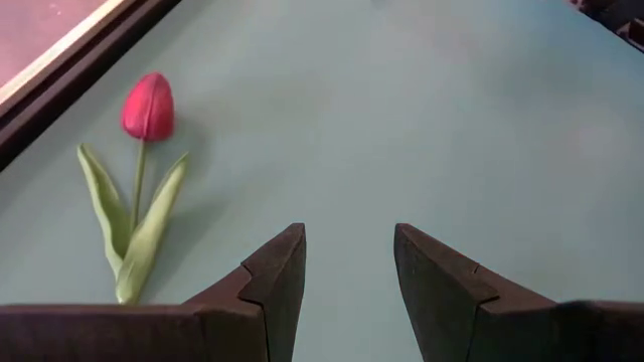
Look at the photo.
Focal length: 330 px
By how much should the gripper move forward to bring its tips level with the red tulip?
118 millimeters
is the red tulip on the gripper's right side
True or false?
false
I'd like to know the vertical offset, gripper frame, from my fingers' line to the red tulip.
up: 31 millimeters
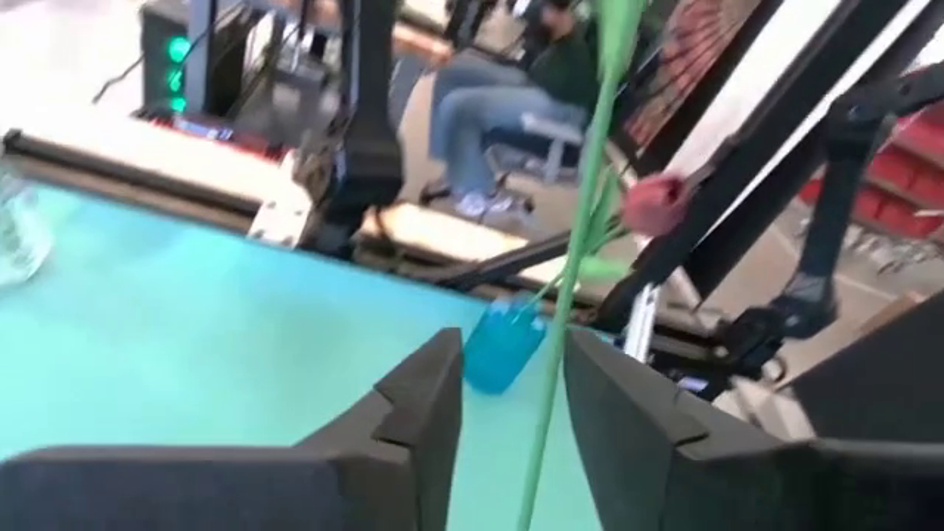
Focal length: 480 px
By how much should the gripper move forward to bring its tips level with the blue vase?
318 millimeters
